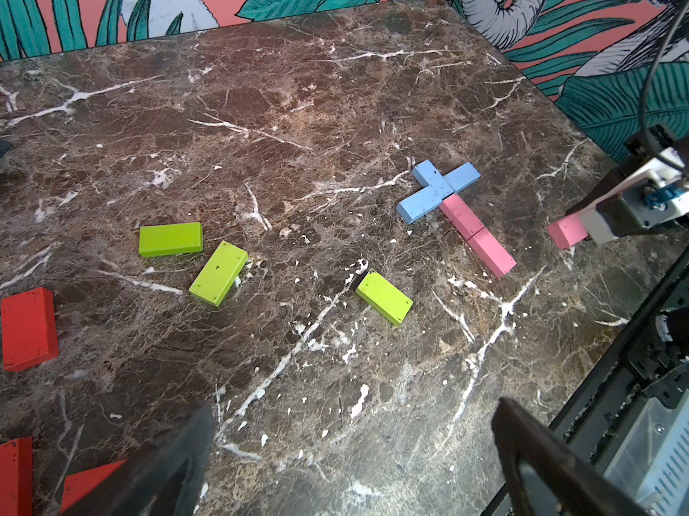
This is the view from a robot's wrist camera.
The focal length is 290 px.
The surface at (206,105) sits 41.1 cm from the camera.
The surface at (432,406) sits 30.4 cm from the camera.
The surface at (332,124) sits 44.1 cm from the camera.
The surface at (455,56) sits 57.9 cm from the camera.
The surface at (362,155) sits 42.6 cm from the camera.
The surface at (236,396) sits 27.7 cm from the camera.
